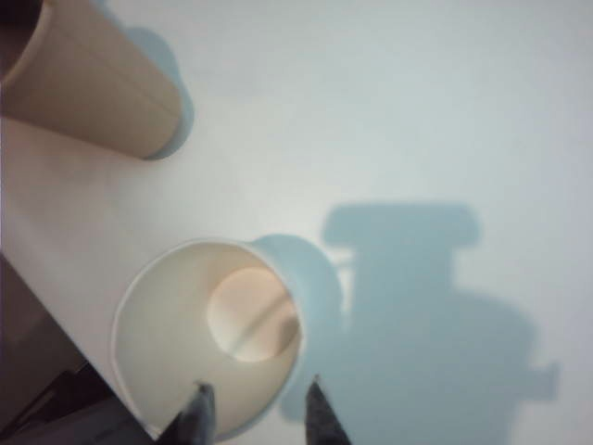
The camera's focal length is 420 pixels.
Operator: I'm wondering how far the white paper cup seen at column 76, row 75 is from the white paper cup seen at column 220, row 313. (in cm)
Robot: 13.9 cm
